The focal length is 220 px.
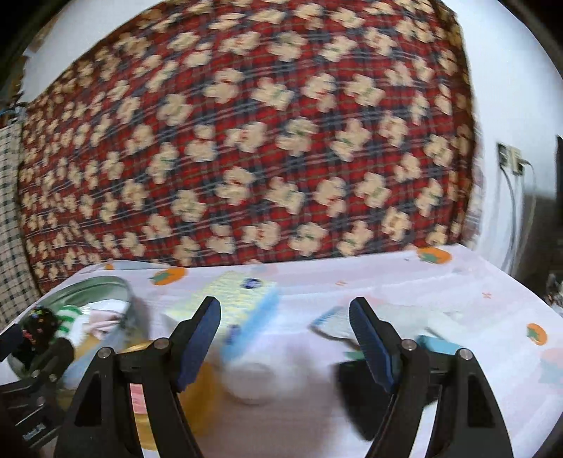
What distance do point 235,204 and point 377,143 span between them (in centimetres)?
30.9

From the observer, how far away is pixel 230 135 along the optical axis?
1.198 feet

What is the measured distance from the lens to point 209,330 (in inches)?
3.89

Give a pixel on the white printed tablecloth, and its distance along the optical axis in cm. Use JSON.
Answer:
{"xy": [457, 292], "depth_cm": 26.8}

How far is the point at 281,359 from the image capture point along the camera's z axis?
211 millimetres

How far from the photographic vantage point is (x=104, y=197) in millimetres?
398

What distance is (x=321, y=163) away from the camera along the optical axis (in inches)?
15.43

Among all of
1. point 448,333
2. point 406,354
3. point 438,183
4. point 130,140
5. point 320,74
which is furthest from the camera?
point 438,183

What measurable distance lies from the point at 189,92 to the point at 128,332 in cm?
42.4

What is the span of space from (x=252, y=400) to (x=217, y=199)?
355 millimetres

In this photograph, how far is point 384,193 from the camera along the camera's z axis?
0.413m

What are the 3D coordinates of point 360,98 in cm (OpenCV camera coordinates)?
(14.9, -28.2, 33.4)

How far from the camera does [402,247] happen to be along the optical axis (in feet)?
1.503

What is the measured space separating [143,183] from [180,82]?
0.233 m

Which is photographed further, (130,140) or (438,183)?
(438,183)

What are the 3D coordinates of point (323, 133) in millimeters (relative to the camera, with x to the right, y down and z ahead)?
(74, -207, 368)

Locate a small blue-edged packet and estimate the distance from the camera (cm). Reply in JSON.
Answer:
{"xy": [331, 322], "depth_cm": 24.0}

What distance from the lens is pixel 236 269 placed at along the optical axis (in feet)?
1.497

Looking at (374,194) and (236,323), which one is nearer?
(236,323)
